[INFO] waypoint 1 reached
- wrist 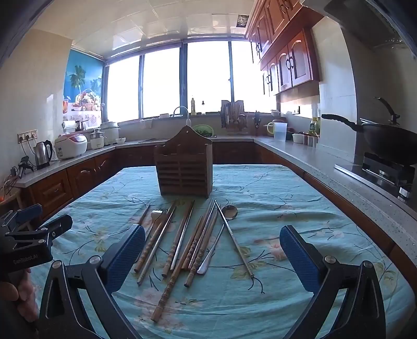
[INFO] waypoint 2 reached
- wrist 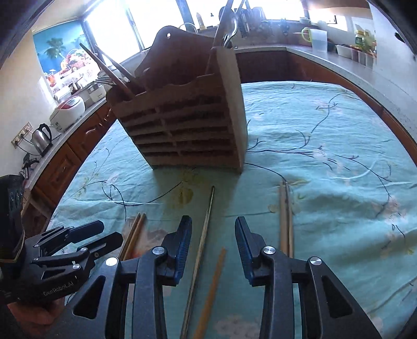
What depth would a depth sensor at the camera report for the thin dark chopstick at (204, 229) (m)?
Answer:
I'd estimate 0.153 m.
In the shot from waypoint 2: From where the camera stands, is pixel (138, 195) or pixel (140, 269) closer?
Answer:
Pixel (140, 269) is closer to the camera.
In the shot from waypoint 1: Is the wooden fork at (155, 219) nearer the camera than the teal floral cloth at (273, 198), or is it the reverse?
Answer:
I'd say the wooden fork.
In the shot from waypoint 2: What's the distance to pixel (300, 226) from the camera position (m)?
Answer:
Roughly 0.129 m from the viewpoint.
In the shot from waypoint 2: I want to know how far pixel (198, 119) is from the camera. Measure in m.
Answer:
It's roughly 0.148 m from the lens.
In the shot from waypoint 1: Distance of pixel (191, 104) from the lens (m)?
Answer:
About 1.844 m.
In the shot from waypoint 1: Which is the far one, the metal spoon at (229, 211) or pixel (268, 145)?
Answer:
Pixel (268, 145) is further away.
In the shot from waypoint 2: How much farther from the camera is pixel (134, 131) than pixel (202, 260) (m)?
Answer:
About 0.050 m.
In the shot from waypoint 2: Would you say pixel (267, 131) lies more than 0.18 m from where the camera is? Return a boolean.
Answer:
true
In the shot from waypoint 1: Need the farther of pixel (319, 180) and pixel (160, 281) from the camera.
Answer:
Pixel (319, 180) is the more distant one.
